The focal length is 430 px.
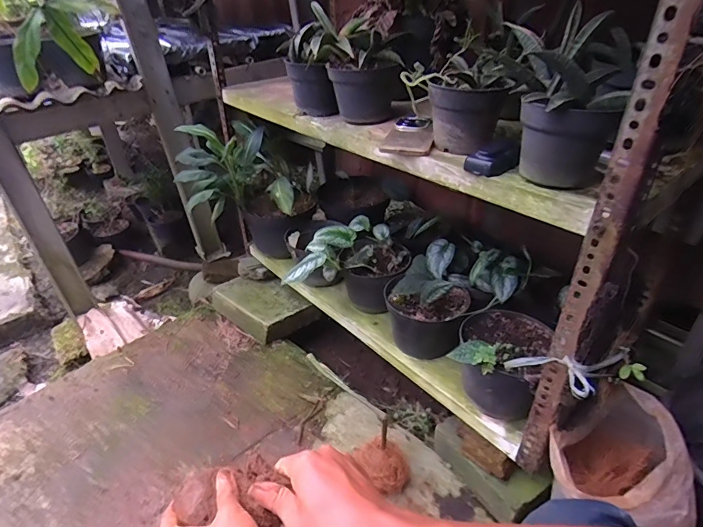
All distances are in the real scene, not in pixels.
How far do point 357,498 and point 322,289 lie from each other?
78.9 cm

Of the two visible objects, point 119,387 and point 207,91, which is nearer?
point 119,387

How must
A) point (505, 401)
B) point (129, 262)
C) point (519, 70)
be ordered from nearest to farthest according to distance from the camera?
1. point (519, 70)
2. point (505, 401)
3. point (129, 262)

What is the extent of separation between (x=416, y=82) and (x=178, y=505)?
651mm

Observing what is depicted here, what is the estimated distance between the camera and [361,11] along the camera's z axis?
914 mm

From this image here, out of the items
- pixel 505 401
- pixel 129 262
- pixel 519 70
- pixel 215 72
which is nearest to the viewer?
pixel 519 70

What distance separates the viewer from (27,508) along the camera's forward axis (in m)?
0.85

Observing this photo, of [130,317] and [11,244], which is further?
[11,244]

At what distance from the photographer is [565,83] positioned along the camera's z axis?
1.648 feet

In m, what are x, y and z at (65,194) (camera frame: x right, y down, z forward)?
(-1.214, -0.293, 1.835)

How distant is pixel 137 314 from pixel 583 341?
1.28m

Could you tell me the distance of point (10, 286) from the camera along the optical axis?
1.50m

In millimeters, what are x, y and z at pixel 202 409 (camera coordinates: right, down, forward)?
(-353, 346, 1022)

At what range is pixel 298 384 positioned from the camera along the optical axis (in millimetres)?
1069

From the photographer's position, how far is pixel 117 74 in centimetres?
114.0

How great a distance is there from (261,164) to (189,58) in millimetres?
389

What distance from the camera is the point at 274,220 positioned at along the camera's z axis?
1.23 metres

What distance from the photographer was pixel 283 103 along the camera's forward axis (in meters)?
0.97

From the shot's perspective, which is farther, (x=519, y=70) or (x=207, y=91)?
(x=207, y=91)

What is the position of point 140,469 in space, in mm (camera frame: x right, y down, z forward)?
(-444, 433, 909)

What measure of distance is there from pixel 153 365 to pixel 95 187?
1.59 meters

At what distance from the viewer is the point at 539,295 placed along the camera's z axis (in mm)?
1008

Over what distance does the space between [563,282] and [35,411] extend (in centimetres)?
128.3
